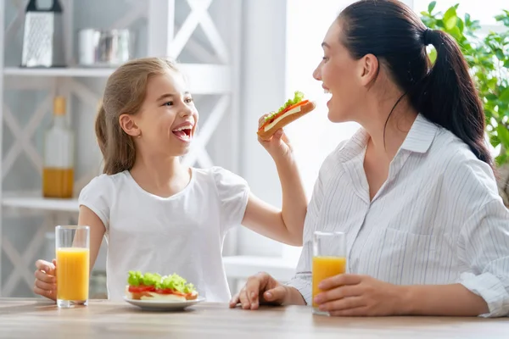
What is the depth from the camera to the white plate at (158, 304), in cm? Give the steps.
Opposite edges: (123, 299), (203, 300)
Actual size across the line of sight ≈ 14.6 cm
Size in pixels = √((203 − 123)² + (300 − 299)²) = 80 px
Focal length ≈ 1290 px
Depth = focal length × actual size ÷ size in pixels = 1290 × 14.6 ÷ 80 = 235.4 cm
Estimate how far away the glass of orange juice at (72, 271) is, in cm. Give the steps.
Opposite edges: (72, 225), (71, 307)
Actual size across the line of sight ≈ 15.1 cm
Size in pixels = √((72 − 71)² + (307 − 225)²) = 82 px
Depth = focal length × actual size ÷ size in pixels = 1290 × 15.1 ÷ 82 = 237.5 cm
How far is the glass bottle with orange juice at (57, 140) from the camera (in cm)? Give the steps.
Opposite edges: (58, 95), (57, 198)
Actual size across the line of sight ≈ 29.2 cm
Size in pixels = √((58 − 57)² + (198 − 95)²) = 103 px
Depth = focal length × actual size ÷ size in pixels = 1290 × 29.2 ÷ 103 = 365.7 cm
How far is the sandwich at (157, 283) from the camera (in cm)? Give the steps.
Opposite edges: (125, 288), (198, 292)
Actual size across the line of sight ≈ 13.3 cm
Size in pixels = √((198 − 125)² + (292 − 288)²) = 73 px
Depth = focal length × actual size ÷ size in pixels = 1290 × 13.3 ÷ 73 = 235.0 cm
